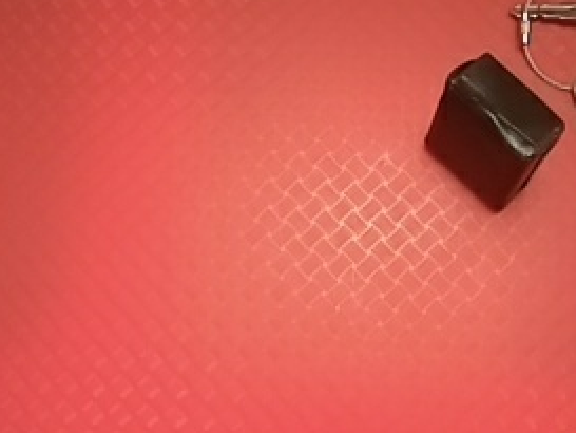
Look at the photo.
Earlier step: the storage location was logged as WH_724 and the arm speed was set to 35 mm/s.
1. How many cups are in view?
None
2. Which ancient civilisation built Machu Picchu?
The Inca
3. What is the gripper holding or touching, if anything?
Nothing that can be seen
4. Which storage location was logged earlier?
WH_724
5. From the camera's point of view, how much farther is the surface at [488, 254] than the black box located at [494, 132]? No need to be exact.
0.04 m
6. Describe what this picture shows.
A black, box-shaped object lies on a red surface with a woven-looking pattern, with part of a thin metallic loop in the top right corner.
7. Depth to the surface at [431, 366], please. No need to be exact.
0.29 m
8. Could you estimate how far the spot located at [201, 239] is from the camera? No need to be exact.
0.31 m
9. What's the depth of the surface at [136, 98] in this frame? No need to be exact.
0.33 m
